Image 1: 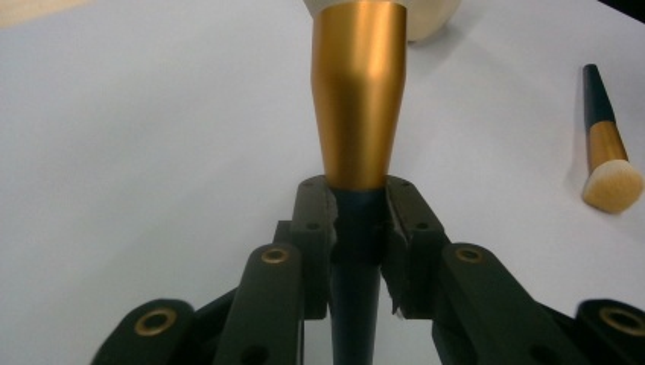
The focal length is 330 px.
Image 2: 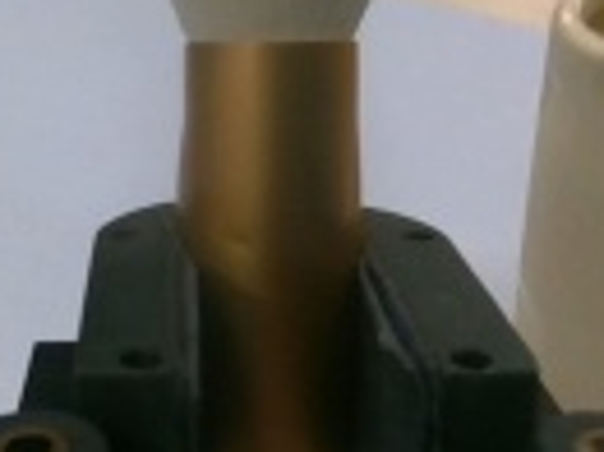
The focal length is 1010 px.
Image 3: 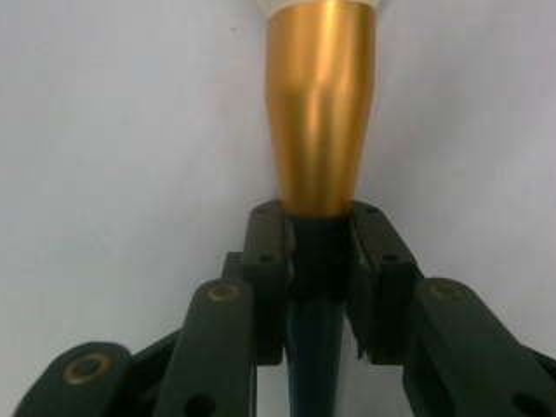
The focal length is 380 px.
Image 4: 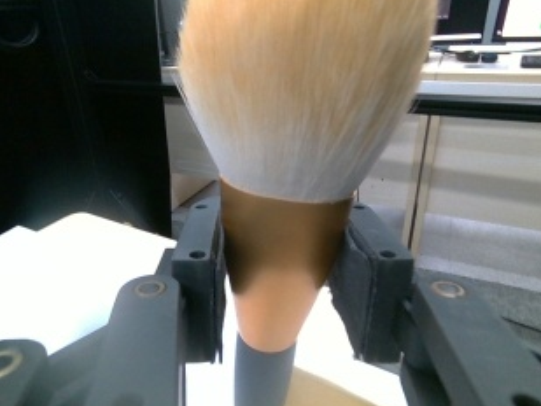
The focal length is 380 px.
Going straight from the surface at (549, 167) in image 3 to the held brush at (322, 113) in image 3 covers 0.080 m.
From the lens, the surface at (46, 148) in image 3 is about 0.100 m away.
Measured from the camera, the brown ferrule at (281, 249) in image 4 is 0.084 m away.
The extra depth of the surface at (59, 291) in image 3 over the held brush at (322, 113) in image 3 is 0.034 m.
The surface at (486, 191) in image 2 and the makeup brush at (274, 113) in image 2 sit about 0.265 m from each other.
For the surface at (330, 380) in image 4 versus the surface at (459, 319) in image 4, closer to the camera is the surface at (459, 319) in image 4.
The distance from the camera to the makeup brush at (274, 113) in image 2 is 0.074 m.
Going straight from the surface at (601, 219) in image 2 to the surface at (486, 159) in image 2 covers 0.146 m.
